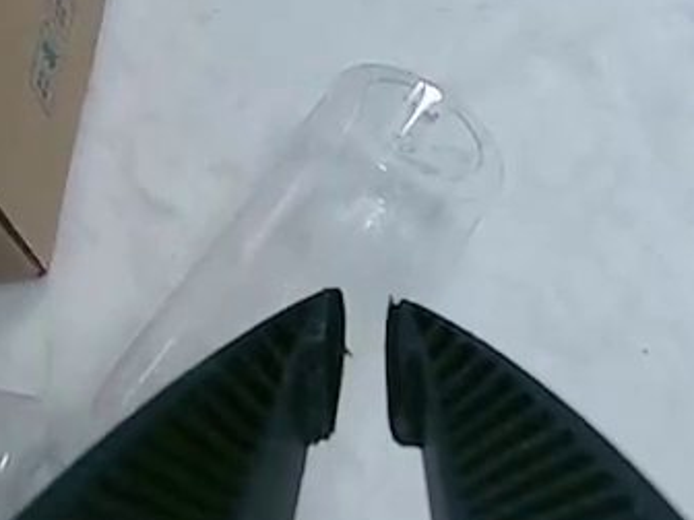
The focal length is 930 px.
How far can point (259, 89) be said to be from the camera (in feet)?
0.810

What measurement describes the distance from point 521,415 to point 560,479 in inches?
0.51

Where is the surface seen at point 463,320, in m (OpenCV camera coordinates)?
(0.026, 0.014, 0.207)

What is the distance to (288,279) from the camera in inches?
8.42

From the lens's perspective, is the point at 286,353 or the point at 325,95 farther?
the point at 325,95

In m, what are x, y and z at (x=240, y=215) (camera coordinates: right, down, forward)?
(-0.025, -0.011, 0.224)

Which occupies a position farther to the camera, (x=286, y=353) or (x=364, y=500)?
(x=364, y=500)

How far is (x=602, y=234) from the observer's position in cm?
21.4

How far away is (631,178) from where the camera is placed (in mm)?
221

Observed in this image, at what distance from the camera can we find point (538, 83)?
0.239m

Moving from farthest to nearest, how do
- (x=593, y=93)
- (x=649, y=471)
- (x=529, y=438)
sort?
(x=593, y=93) > (x=649, y=471) > (x=529, y=438)

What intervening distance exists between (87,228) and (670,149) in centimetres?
14.4

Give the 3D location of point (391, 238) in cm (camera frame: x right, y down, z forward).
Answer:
(1.0, -0.5, 21.8)

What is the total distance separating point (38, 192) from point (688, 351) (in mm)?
150

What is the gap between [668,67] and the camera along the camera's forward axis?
0.780 ft

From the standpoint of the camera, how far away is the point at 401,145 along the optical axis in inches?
8.99

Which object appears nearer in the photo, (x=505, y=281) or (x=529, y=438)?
(x=529, y=438)

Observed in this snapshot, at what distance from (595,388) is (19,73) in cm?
14.3

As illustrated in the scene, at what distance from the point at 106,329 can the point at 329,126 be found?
0.071 metres

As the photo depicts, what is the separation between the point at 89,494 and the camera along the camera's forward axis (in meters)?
0.096

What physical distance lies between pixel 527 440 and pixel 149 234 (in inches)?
5.64

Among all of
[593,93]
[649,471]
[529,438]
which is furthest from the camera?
[593,93]

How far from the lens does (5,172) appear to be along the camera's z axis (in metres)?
0.202
